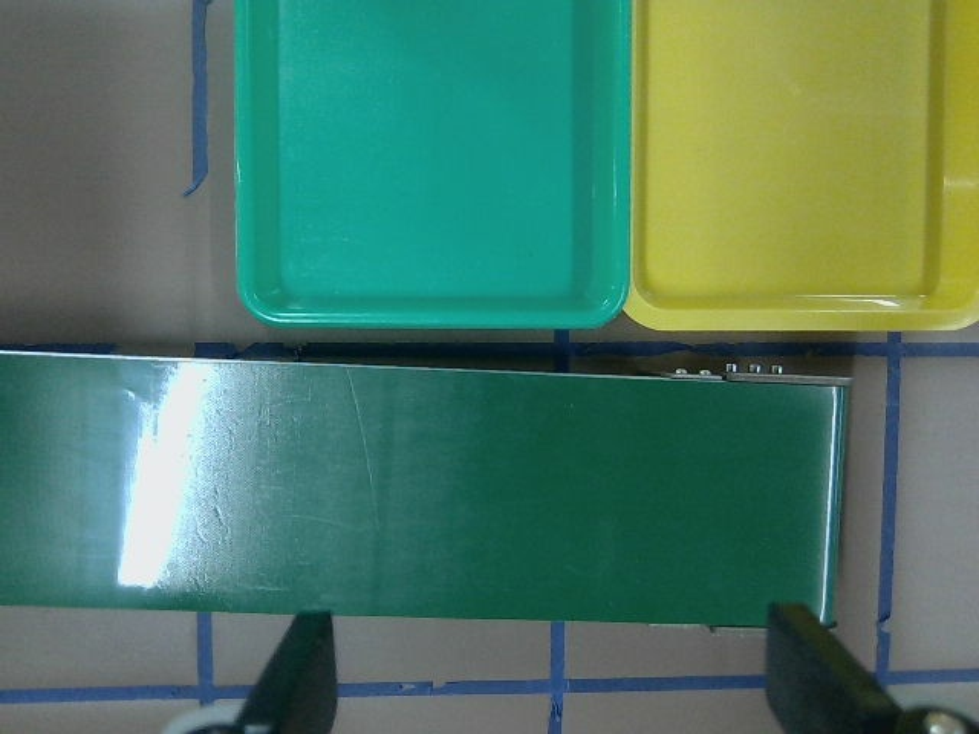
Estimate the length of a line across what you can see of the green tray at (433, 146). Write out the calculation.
Physical size ~ 24.8 cm
Edges: (237, 164), (629, 164)
Size in the image = 629 - 237 = 392 px
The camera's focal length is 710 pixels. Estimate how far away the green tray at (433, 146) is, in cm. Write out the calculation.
Depth = focal length * physical size / size in the image = 710 * 24.8 / 392 = 44.9 cm
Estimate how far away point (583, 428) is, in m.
0.422
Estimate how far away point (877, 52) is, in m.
0.485
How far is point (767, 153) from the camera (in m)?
0.486
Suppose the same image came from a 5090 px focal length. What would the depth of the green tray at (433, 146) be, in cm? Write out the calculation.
Depth = focal length * physical size / size in the image = 5090 * 24.8 / 392 = 322.0 cm
